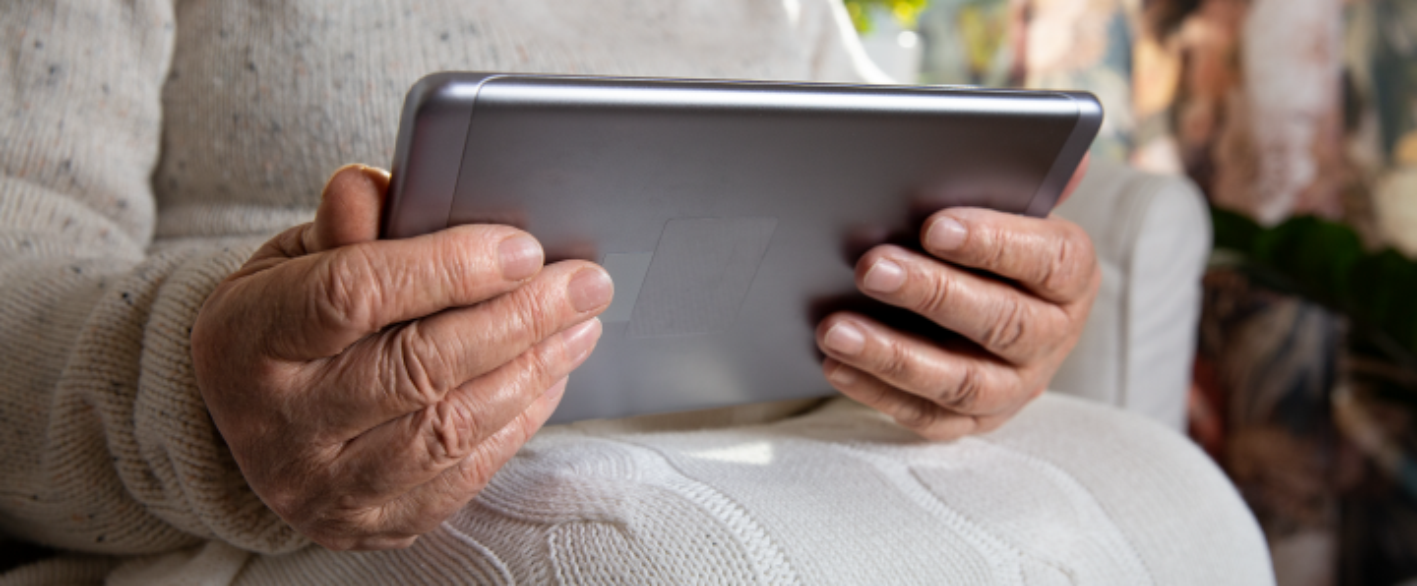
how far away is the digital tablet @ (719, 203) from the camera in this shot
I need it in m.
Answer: 0.344
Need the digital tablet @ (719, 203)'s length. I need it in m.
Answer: 0.235
